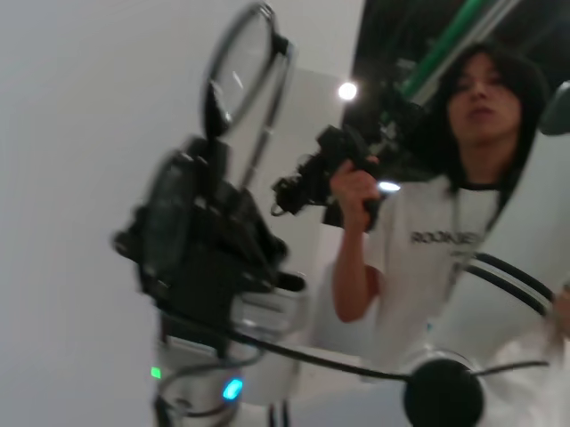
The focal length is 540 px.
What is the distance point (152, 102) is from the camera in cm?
81.6

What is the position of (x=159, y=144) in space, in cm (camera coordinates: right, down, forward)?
(-17.6, -10.6, 80.3)

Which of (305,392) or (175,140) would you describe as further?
(305,392)

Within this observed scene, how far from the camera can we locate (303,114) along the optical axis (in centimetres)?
186.8

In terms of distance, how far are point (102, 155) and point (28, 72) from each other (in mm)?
158

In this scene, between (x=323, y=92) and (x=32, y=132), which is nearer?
(x=32, y=132)

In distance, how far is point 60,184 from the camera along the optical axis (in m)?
0.753

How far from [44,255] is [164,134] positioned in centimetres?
23.8

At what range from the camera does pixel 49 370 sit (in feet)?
2.276

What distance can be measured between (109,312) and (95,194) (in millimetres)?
166

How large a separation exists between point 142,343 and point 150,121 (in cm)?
32.2

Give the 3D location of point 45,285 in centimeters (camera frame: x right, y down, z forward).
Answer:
(-30.5, 9.1, 71.7)

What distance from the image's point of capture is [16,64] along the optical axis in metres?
0.778

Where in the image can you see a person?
[463,223]

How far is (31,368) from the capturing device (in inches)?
27.14

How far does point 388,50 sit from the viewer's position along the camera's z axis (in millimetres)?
4414

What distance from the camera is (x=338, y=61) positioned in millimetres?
1946

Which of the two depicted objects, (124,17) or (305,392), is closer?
(124,17)
